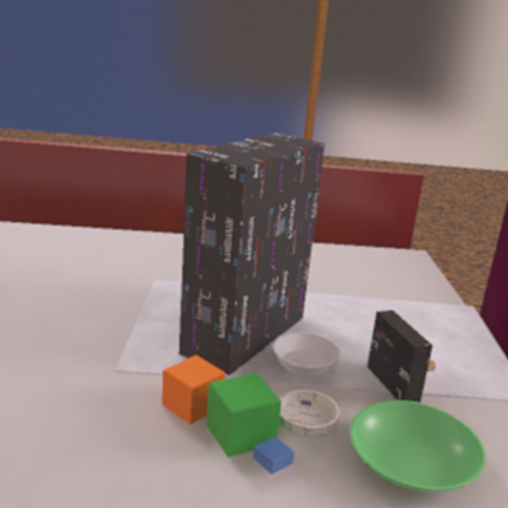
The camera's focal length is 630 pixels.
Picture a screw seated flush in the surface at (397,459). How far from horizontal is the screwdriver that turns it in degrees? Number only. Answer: 90
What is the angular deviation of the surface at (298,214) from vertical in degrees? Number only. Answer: 0
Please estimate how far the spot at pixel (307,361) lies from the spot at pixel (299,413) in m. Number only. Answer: 0.104
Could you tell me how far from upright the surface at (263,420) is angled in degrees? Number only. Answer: 0
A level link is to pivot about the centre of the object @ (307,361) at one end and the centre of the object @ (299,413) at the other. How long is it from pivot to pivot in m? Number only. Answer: 0.105
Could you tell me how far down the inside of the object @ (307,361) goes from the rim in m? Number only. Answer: 0.019
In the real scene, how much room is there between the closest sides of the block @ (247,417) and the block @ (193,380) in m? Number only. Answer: 0.012
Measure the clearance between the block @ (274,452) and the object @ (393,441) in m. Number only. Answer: 0.058
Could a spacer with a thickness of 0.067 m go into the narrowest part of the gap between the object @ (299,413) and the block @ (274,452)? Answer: no
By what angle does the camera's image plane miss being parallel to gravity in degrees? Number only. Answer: 22
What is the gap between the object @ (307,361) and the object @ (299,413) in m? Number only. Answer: 0.030
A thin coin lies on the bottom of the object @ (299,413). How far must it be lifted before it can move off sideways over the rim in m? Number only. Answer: 0.011
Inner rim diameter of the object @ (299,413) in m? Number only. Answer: 0.063
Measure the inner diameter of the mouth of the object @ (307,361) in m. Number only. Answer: 0.081
